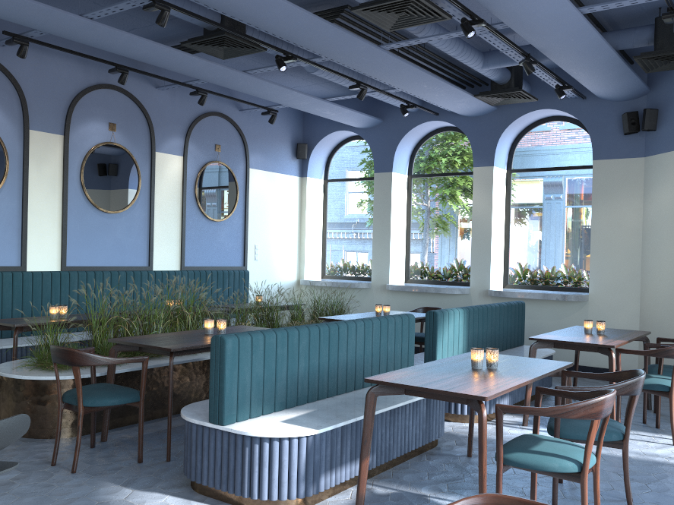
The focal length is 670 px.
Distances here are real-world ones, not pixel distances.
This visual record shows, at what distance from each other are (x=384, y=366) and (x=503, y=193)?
5.18 metres

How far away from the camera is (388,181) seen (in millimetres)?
10196

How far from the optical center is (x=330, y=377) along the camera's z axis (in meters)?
4.53

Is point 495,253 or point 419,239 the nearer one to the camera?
point 495,253

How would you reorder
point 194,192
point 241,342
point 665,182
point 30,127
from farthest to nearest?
point 194,192, point 665,182, point 30,127, point 241,342

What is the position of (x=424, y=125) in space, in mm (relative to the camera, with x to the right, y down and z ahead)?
(1288, -1872, 10003)

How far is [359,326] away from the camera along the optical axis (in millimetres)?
4805

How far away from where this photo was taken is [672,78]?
304 inches

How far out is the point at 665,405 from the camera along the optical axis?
266 inches

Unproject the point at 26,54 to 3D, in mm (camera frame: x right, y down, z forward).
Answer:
(-3048, -1950, 6588)

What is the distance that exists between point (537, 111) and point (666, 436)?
4.81 meters

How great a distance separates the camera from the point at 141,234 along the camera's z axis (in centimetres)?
847

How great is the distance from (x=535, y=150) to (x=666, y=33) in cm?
299

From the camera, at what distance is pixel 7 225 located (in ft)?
23.1

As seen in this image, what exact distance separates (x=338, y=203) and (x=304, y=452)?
311 inches

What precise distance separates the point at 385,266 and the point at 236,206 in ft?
7.89

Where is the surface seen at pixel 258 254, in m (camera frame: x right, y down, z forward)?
(-1.20, 0.02, 10.31)

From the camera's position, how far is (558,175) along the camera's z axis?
9245 millimetres

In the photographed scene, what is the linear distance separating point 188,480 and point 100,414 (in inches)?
53.3

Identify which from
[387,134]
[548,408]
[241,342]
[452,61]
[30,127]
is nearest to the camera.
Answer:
[548,408]

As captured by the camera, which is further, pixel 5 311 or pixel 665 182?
pixel 665 182

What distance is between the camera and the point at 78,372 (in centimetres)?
418

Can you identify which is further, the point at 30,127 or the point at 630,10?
the point at 30,127
